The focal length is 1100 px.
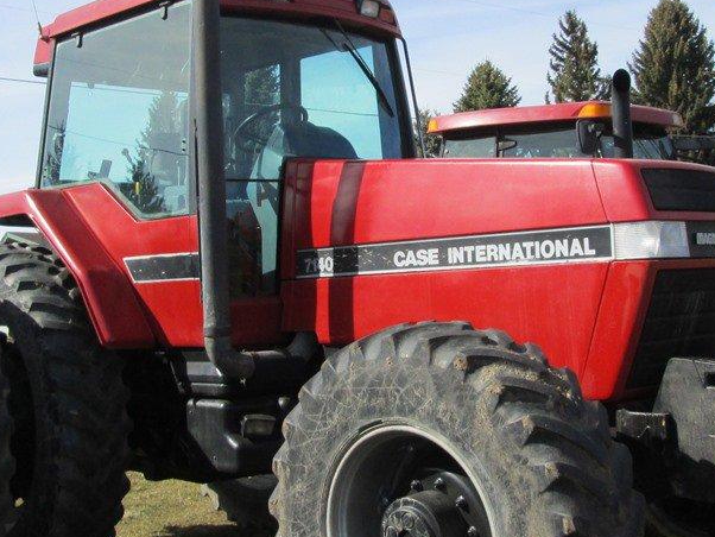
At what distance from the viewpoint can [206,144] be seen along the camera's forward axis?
13.5ft

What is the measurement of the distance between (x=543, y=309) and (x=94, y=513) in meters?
2.18

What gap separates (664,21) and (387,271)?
4705cm

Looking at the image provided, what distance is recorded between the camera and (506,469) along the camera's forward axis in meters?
3.18

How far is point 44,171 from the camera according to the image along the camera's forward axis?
5561 mm

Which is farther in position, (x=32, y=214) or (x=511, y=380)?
(x=32, y=214)

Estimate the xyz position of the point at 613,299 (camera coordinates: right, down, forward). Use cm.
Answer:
(85, 11, 369)

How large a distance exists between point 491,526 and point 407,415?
0.44 meters

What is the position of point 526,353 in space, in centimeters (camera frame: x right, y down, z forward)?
(52, 26, 337)

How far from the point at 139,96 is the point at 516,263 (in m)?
2.06

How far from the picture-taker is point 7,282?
4969 millimetres

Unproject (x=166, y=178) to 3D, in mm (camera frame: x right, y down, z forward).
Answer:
(-827, -388, 4779)

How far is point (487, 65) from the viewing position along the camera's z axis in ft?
139

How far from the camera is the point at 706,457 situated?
142 inches

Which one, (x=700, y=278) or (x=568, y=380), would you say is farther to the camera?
(x=700, y=278)

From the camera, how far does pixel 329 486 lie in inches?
145

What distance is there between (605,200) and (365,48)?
1.80 metres

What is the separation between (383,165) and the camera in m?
4.24

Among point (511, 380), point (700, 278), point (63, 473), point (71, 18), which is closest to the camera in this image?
point (511, 380)

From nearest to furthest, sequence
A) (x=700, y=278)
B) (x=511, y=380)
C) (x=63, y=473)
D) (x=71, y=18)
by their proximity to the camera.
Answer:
1. (x=511, y=380)
2. (x=700, y=278)
3. (x=63, y=473)
4. (x=71, y=18)

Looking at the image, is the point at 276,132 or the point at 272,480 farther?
the point at 272,480

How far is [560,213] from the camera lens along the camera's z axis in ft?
12.3

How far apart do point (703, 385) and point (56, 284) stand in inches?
113
